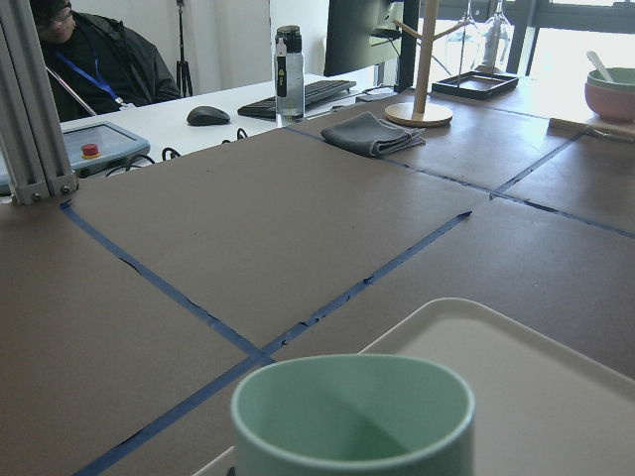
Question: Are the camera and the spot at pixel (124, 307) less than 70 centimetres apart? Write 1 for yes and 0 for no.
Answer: 1

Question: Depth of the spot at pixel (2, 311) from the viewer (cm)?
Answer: The camera sees the spot at pixel (2, 311) at a depth of 37.4 centimetres.

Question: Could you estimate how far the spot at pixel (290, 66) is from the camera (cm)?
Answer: Along the camera's viewing axis, the spot at pixel (290, 66) is 103.4 centimetres out.

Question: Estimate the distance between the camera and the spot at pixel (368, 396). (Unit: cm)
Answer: The camera depth at the spot at pixel (368, 396) is 17.8 centimetres.

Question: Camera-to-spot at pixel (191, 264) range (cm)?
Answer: The distance between the lens and the spot at pixel (191, 264) is 43.9 centimetres.

